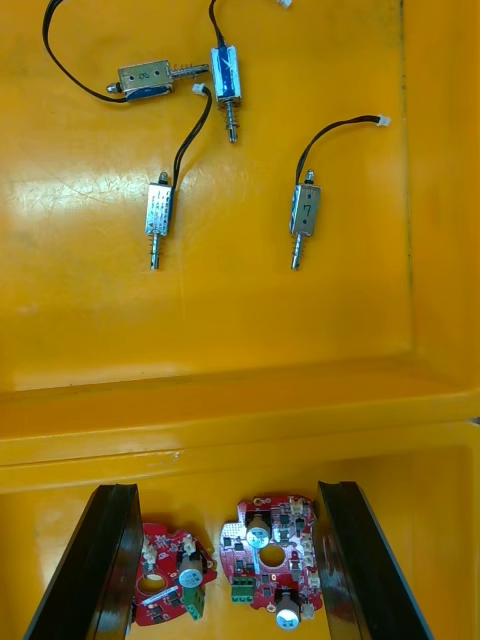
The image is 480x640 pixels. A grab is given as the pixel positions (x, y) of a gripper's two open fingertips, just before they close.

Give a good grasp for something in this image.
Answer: [[270, 225], [327, 232]]

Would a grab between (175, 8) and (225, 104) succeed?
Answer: No

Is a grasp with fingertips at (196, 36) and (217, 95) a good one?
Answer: No

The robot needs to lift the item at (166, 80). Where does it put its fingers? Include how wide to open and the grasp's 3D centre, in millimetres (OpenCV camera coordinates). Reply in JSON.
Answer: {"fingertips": [[153, 51], [167, 114]], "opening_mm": 37, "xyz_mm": [-43, -137, 235]}

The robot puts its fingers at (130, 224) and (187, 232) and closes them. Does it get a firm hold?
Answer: Yes

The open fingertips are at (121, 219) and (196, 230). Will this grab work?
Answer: Yes

